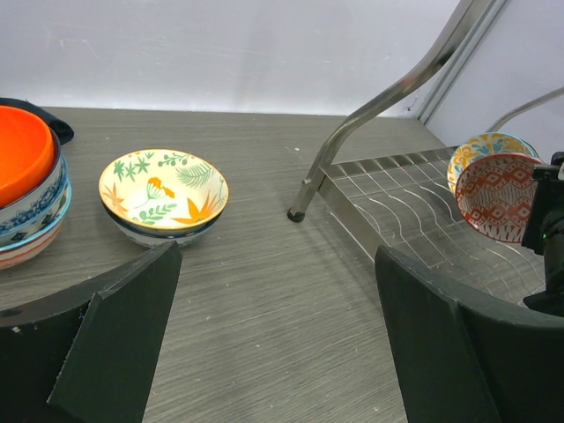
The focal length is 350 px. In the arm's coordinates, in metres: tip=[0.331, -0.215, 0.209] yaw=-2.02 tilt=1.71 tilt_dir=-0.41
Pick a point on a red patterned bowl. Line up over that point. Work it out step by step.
Red patterned bowl: at (496, 187)
Where the gripper would land: (206, 407)
Offset right in the picture ≈ 0.318 m
Offset up in the picture ≈ 0.254 m
Picture right, in the arm's axes = (cos(yaw), sin(yaw)) = (cos(-2.02), sin(-2.02)) = (-0.434, -0.901)
Picture up, in the arm's axes = (-sin(yaw), cos(yaw)) = (0.901, -0.434)
Move = offset right × picture right + offset up × picture up = 0.318 × (-0.434, -0.901) + 0.254 × (0.901, -0.434) = (0.091, -0.397) m
Target = tip + move = (0.331, -0.215) + (0.091, -0.397) = (0.422, -0.612) m
Distance to move = √(0.091² + (-0.397)²) = 0.407 m
Lined up before the move (within 0.02 m)? 0.407 ≥ 0.02, so no
